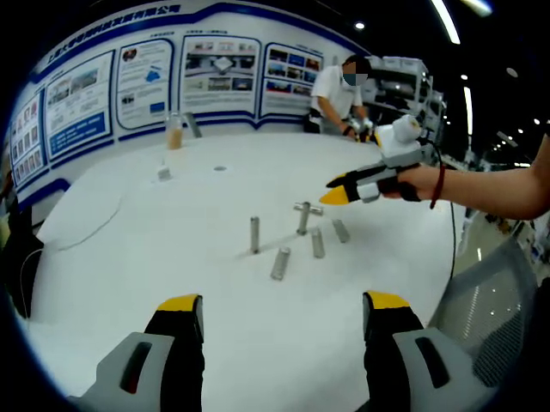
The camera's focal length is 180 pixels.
Question: Nearer to camera: the springs near (281,263), or point (212,116)?
Answer: The springs near (281,263)

Question: What distance is there between point (229,184) and the springs near (281,263)? A rough figure will do. Spell it out.
Answer: Twenty-seven centimetres

Question: farther from camera: point (317,221) than point (210,93)?
Answer: No

